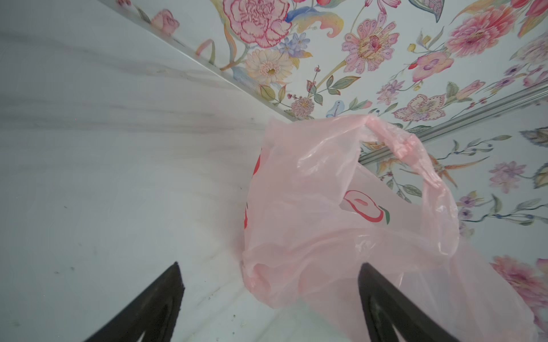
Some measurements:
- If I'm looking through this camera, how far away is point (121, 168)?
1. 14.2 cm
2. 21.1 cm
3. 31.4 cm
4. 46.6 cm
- 3.
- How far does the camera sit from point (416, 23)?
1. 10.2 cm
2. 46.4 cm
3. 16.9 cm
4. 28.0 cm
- 2.
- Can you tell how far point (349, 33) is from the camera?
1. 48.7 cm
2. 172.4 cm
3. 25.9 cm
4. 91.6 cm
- 1.
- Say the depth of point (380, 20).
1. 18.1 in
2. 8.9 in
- 1.
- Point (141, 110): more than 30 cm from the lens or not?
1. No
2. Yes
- 2.
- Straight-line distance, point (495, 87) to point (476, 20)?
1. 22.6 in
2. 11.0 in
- 2.
